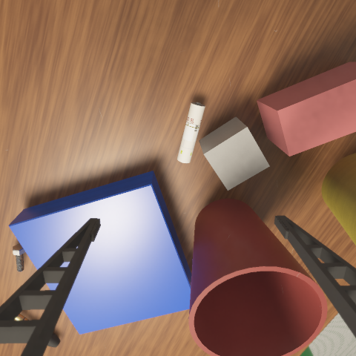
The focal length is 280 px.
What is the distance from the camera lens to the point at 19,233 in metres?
0.21

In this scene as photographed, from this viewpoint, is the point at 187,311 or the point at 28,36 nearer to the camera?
the point at 28,36

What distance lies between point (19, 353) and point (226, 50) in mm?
371

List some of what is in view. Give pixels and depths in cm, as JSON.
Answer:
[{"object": "block", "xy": [233, 153], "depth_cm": 18.4}, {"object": "cup", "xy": [250, 298], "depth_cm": 20.9}, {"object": "box", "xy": [120, 256], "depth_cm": 22.3}, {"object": "bolt", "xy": [19, 257], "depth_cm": 24.4}, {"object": "battery", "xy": [190, 132], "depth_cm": 20.0}]

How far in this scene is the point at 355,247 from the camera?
0.853 ft

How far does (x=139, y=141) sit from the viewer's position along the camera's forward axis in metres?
0.21

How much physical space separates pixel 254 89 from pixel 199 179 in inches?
3.12

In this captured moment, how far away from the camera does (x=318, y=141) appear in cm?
17.3

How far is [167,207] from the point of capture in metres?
0.24

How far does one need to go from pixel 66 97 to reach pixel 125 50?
2.13 inches

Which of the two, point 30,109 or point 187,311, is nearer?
point 30,109

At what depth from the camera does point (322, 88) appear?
0.547 feet

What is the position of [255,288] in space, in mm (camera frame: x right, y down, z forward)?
(59, 84, 214)

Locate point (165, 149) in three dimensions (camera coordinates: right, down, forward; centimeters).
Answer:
(-1.0, -2.2, 21.6)

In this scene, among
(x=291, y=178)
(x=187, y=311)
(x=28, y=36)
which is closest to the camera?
(x=28, y=36)

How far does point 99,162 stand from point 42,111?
55 millimetres

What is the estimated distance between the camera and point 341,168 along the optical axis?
215 millimetres

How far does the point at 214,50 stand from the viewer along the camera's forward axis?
189 mm
